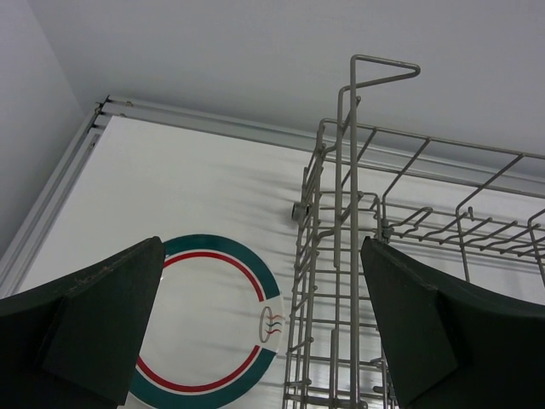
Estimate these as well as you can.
Operator: Estimate the true distance between the spot at pixel <119, 375> and the red-and-green ringed plate at <213, 341>.
Robot: 29 cm
Operator: Could you estimate how far the spot at pixel <382, 194> is from the camera?
Robot: 52 cm
Operator: Looking at this photo, what's the depth of the red-and-green ringed plate at <213, 341>?
Robot: 38 cm
Operator: Distance of the spot at pixel <102, 190> from the lens?
Robot: 46 cm
Operator: How far away does the spot at pixel <119, 375> sit from the point where this was shot?
Robot: 11 cm
Operator: distance from camera to the spot at pixel <272, 139>?
Robot: 55 cm
Operator: What's the distance between the spot at pixel <102, 190> and the spot at pixel <382, 194>?
Robot: 41 cm
